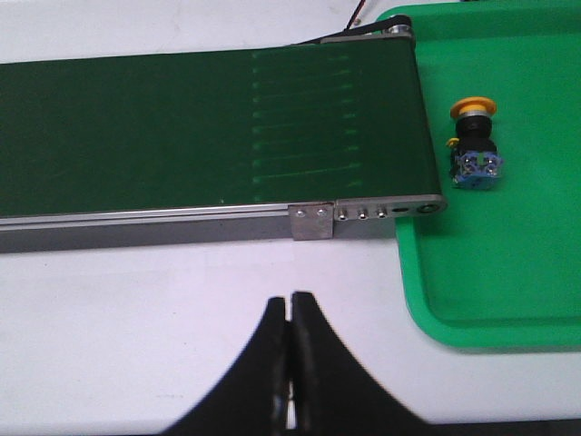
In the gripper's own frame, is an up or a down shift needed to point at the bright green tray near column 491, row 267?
down
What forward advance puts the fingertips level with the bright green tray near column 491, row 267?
8.8 inches
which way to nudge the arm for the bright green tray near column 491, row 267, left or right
right
